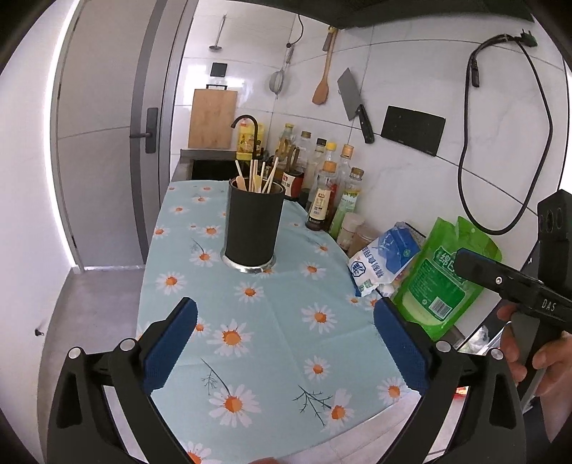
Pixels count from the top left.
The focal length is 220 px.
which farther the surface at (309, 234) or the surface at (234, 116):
The surface at (234, 116)
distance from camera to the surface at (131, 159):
103 cm
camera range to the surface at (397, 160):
46 cm
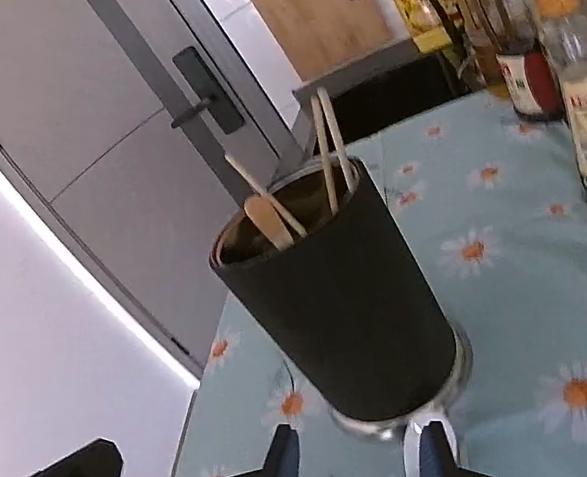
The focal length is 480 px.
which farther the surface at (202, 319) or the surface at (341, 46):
The surface at (202, 319)
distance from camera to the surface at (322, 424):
34 cm
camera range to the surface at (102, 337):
168 cm
